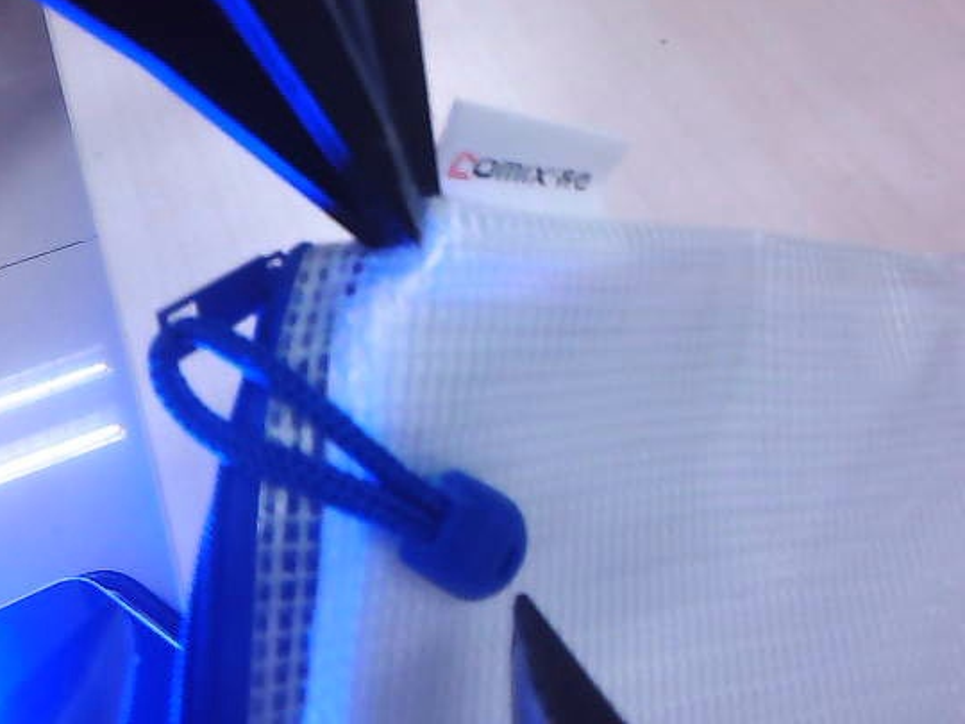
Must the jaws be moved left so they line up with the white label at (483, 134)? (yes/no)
no
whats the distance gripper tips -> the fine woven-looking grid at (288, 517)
1.1 cm
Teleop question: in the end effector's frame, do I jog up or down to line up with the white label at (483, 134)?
up
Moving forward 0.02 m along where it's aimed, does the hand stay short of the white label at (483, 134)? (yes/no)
yes
